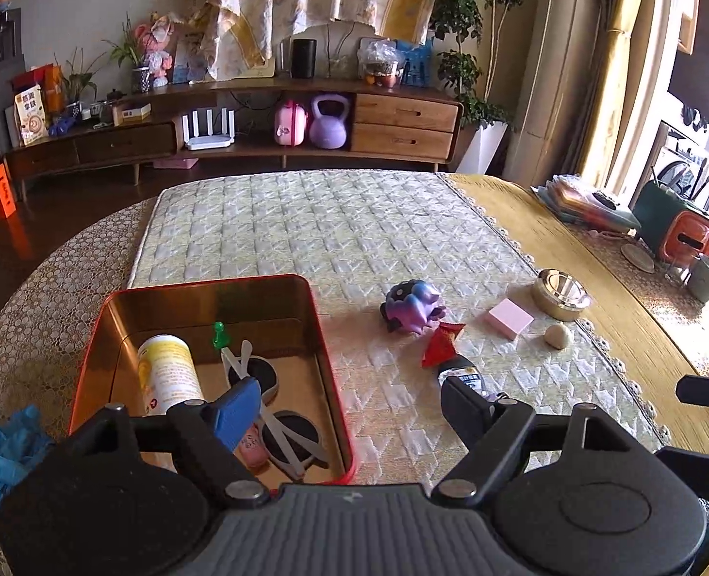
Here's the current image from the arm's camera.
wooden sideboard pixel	(258,133)
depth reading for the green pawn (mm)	296
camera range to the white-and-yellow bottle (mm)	220
